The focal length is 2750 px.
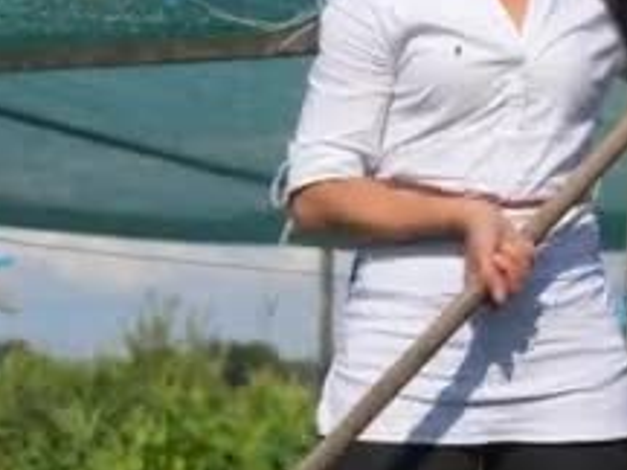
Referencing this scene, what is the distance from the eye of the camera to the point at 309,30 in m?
5.18

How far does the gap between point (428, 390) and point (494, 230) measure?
0.25 meters

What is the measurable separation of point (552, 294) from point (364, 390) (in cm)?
27

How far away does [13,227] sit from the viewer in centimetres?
755

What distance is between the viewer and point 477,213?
3349 millimetres

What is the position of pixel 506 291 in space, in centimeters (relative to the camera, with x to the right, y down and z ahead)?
(23, 7, 329)

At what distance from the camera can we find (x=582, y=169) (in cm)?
338

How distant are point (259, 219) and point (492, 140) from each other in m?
3.96

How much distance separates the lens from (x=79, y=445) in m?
9.78

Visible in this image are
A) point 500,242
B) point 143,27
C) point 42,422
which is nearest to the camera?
point 500,242

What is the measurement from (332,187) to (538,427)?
0.40 metres

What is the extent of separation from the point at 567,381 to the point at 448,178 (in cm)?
30

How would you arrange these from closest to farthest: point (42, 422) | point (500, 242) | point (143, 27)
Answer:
point (500, 242)
point (143, 27)
point (42, 422)

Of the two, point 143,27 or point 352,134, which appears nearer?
point 352,134

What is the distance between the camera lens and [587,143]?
3612 millimetres

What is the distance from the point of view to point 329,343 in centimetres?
784

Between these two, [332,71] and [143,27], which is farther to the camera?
[143,27]

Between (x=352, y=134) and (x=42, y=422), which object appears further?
(x=42, y=422)

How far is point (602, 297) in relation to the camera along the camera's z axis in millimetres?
3565

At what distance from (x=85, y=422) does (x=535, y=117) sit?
21.6 feet

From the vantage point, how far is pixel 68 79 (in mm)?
5869

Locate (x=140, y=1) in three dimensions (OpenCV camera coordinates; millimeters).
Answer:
(-310, -419, 4938)

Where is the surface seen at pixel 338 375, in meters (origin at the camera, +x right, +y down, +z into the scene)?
(0.03, 0.18, 3.56)
